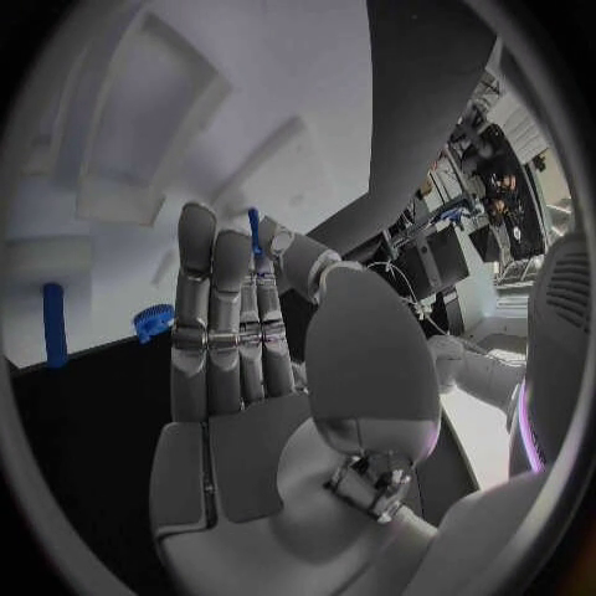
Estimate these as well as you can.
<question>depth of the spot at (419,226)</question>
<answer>~82.6 cm.</answer>
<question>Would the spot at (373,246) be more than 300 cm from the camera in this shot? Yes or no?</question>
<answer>No.</answer>
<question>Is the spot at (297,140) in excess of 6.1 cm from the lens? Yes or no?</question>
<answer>Yes.</answer>
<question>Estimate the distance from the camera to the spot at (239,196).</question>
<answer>~10.3 cm.</answer>
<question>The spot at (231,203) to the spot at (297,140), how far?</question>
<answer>~5.5 cm.</answer>
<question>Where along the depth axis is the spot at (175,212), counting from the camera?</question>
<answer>~8.7 cm.</answer>
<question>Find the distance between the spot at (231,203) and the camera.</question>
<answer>~10.4 cm.</answer>
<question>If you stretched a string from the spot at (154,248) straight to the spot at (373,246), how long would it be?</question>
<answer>~140.7 cm.</answer>
